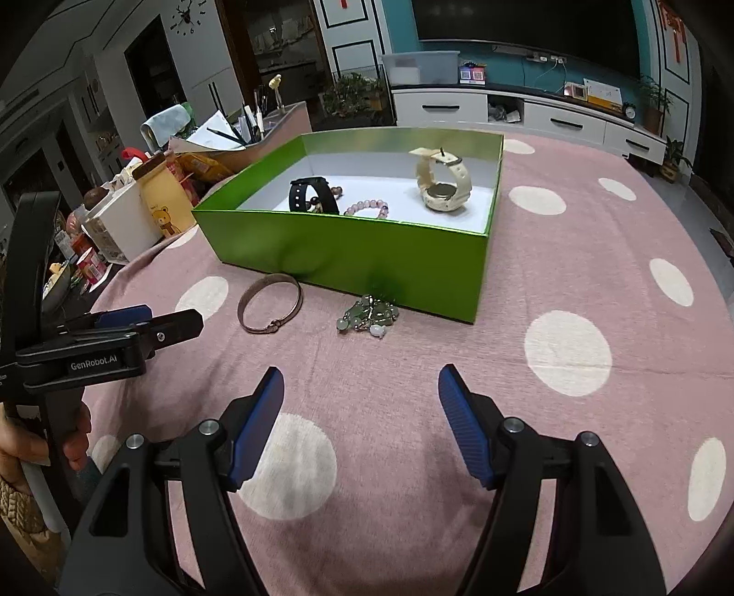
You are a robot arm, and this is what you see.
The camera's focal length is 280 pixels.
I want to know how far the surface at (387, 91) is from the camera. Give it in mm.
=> ~1562 millimetres.
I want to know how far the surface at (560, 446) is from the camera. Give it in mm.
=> ~64 millimetres.
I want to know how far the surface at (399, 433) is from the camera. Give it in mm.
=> ~146 millimetres.
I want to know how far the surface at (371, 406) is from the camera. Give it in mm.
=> ~160 millimetres.
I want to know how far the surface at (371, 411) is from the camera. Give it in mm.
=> ~158 millimetres.
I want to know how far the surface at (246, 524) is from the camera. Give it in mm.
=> ~115 millimetres.
